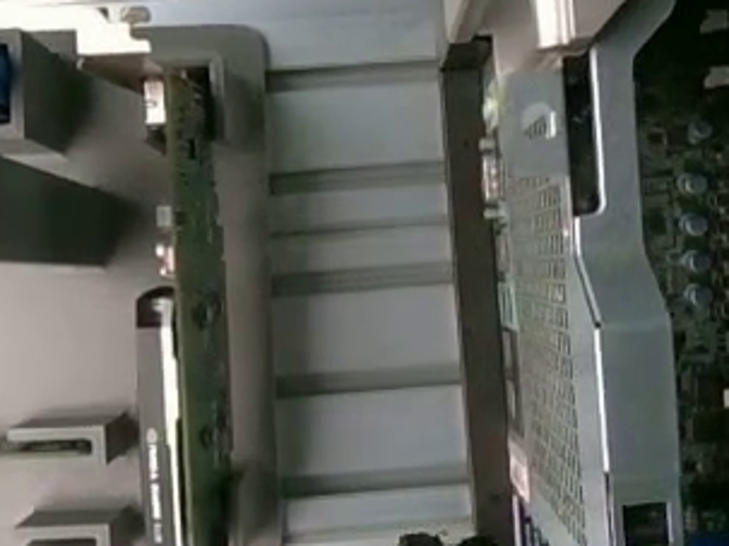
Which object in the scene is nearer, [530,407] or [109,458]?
[530,407]

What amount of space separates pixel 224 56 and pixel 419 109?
0.078 metres

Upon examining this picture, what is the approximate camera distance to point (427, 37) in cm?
37.0

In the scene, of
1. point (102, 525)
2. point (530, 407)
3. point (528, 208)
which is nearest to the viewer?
point (528, 208)

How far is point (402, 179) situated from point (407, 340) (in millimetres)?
63

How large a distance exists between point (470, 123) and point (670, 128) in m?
0.075

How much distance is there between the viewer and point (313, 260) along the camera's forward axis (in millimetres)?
372

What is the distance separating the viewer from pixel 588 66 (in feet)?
0.717

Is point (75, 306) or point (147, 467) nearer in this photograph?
point (147, 467)

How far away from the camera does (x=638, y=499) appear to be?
0.203 metres

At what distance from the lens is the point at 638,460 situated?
203 mm

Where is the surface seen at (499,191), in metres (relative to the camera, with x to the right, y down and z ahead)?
(0.048, -0.029, 0.335)

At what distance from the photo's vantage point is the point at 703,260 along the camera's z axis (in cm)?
34.5

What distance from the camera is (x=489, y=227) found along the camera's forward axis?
13.93 inches

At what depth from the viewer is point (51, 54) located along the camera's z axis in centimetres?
35.5

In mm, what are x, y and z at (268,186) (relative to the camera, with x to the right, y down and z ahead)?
(-37, -33, 368)

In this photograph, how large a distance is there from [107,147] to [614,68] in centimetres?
21.7

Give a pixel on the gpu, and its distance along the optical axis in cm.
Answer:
[181,328], 29.0 cm
